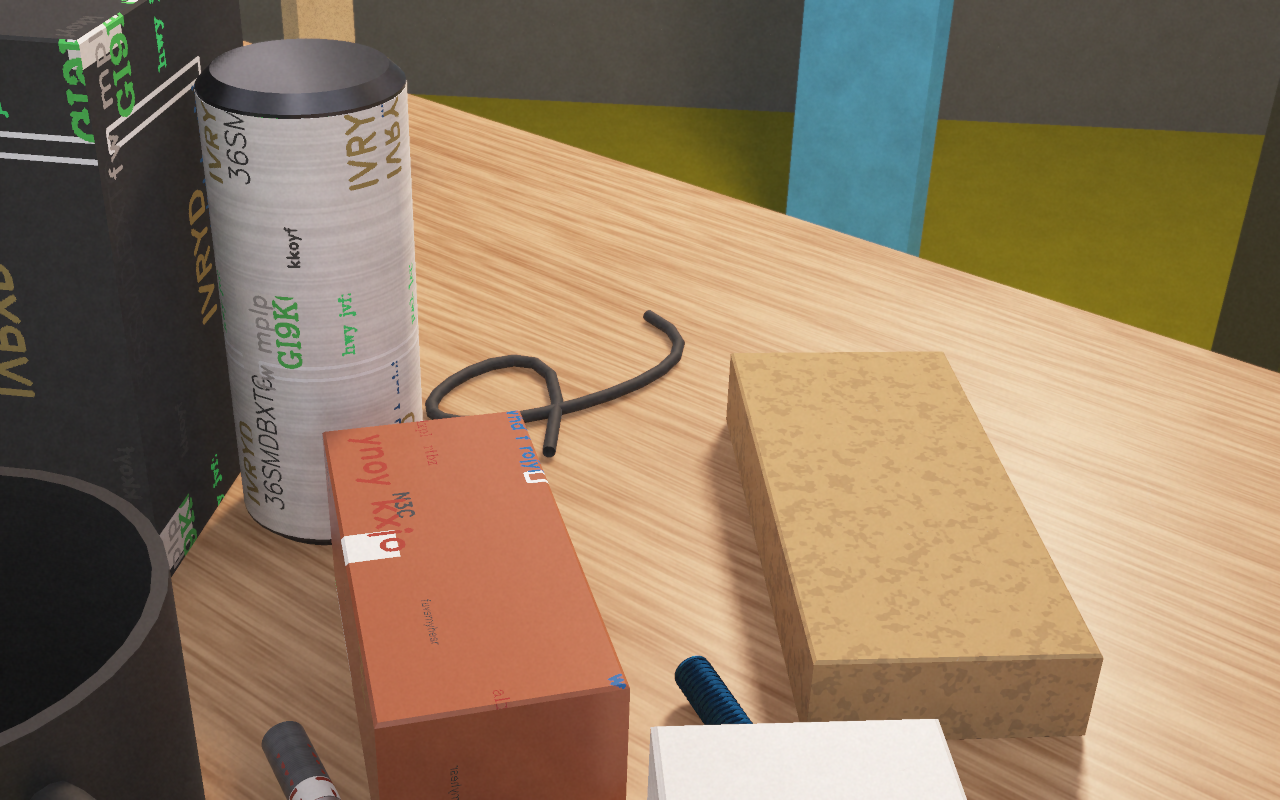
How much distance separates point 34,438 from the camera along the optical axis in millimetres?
391

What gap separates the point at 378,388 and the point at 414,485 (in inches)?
1.89

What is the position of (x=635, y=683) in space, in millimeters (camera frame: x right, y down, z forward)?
(-1, 72, 384)

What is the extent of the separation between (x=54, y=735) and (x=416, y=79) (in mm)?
3471

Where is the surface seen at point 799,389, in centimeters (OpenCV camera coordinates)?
(4.9, -0.3, 46.5)

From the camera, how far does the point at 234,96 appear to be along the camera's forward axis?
36.5cm

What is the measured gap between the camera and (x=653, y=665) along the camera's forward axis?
1.279 feet

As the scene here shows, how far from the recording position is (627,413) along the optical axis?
500 mm

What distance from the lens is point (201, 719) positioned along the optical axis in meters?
0.367

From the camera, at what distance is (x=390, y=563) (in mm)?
342

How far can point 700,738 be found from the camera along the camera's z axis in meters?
0.286

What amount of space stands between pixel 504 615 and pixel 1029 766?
13.5cm

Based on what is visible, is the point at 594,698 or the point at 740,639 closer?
the point at 594,698

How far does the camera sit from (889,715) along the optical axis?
14.28 inches

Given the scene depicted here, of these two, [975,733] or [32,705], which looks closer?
[32,705]

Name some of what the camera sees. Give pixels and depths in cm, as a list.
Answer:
- box (470,618): 32.6 cm

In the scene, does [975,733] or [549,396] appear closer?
[975,733]

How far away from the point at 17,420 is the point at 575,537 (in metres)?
0.154
